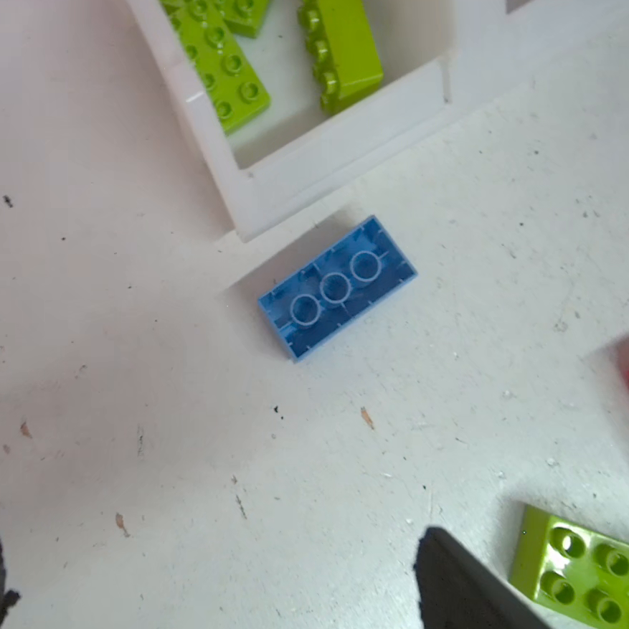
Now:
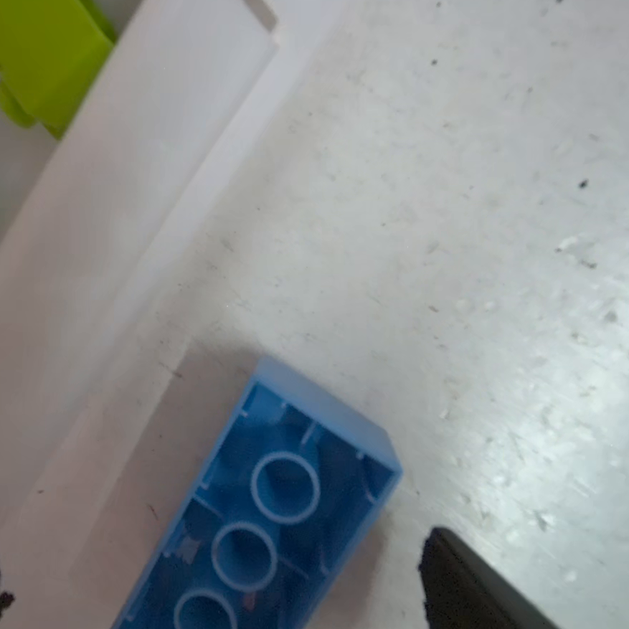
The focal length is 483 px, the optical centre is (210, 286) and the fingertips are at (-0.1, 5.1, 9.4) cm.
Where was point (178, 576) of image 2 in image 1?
[301, 286]
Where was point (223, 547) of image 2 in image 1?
[327, 280]
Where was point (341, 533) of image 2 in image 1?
[383, 289]
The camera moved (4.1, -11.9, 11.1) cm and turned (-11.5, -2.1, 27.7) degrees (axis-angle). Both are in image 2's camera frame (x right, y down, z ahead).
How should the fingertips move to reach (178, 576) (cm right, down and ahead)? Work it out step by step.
Same point in image 1: (301, 286)
Lens distortion: small
Without the rotation = (301, 286) rotated by (11.5, 2.1, -27.7) degrees = (287, 142)
Shift in y = 142 - 576 = -434 px
Pixels from centre = 142 - 286 = -144 px
Depth = (focal length * move down - pixels from centre * move ahead) / shift = (483 * (-11.9) - (-144) * 11.1) / (-434) = (-5747.7 - (-1598.4)) / (-434) = -4149.3 / (-434) = 9.6 cm
Right of the camera ~ -0.6 cm
Down from the camera ~ 5.4 cm
Offset = (right, down, depth) - fingertips = (-0.6, 5.4, 9.6) - (-0.1, 5.1, 9.4) = (-0.5, 0.3, 0.2) cm
If I closed now, would that point be between the fingertips? yes
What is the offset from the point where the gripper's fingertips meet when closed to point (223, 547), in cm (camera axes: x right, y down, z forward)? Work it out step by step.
Same point in image 1: (327, 280)
Lens distortion: small
Without the rotation = (327, 280) rotated by (11.5, 2.1, -27.7) degrees = (309, 124)
Shift in y = 124 - 547 = -423 px
Pixels from centre = 124 - 286 = -162 px
Depth = (focal length * move down - pixels from centre * move ahead) / shift = (483 * (-11.9) - (-162) * 11.1) / (-423) = (-5747.7 - (-1798.2)) / (-423) = -3949.5 / (-423) = 9.3 cm
Right of the camera ~ 0.3 cm
Down from the camera ~ 4.7 cm
Offset = (right, down, depth) - fingertips = (0.3, 4.7, 9.3) - (-0.1, 5.1, 9.4) = (0.4, -0.4, -0.1) cm
If I closed now, would that point be between the fingertips? yes
